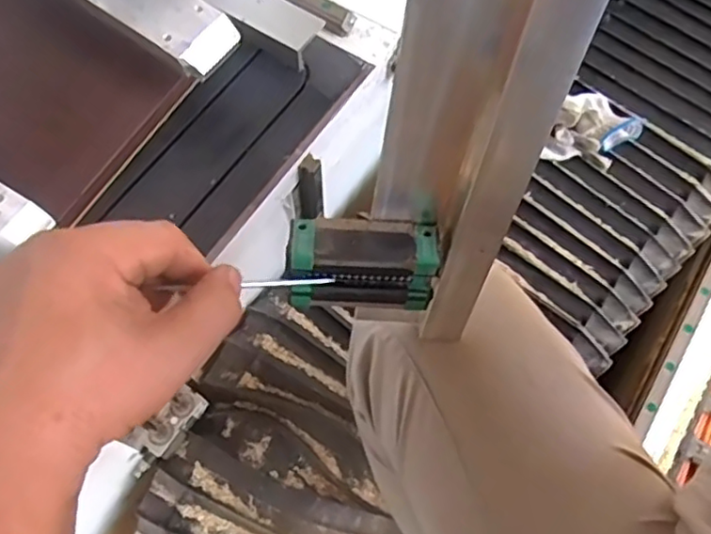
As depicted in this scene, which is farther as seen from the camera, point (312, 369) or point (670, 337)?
point (670, 337)

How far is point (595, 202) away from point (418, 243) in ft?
2.002

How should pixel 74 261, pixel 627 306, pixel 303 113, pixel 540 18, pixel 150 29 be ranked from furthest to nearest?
pixel 627 306 > pixel 303 113 > pixel 150 29 > pixel 74 261 > pixel 540 18

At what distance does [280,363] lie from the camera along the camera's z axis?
0.708 m

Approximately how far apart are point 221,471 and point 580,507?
401 millimetres

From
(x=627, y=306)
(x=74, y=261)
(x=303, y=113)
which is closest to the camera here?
(x=74, y=261)

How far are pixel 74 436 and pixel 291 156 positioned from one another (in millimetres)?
439

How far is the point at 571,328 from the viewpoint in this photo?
29.85 inches

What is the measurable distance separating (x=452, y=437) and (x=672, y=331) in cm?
57.6

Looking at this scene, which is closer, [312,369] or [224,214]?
[224,214]

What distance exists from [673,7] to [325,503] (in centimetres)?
85.9

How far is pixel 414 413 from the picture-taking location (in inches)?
15.77

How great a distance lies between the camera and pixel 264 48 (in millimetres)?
687

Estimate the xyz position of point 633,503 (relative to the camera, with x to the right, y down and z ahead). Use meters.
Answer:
(0.176, 0.149, 0.397)

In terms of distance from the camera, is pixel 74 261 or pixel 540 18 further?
pixel 74 261

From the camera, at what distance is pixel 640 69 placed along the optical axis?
91.7 centimetres

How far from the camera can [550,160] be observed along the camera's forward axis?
33.56 inches

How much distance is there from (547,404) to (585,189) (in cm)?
52.9

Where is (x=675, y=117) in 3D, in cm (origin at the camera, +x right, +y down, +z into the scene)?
(45.1, -21.1, 88.5)

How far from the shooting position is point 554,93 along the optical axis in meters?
0.245

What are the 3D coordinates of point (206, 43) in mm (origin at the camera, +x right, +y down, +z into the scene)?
(-139, -208, 584)

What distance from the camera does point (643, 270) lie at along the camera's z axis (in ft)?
2.655

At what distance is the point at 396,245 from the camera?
1.020 feet
